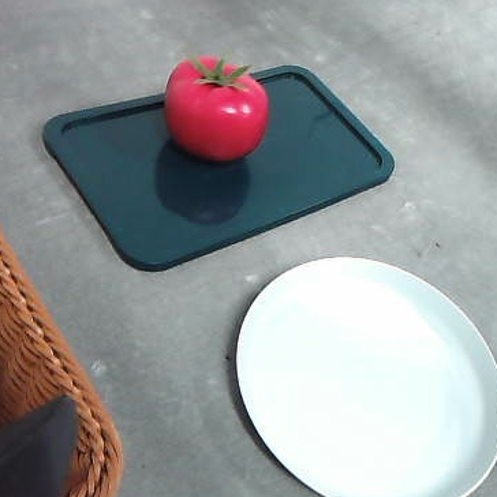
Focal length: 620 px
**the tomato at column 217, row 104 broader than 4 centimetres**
yes

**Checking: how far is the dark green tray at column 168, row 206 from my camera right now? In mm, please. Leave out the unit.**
478

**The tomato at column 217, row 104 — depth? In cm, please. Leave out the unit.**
47.9

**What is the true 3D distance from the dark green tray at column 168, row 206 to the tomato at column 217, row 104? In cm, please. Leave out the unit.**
8.8

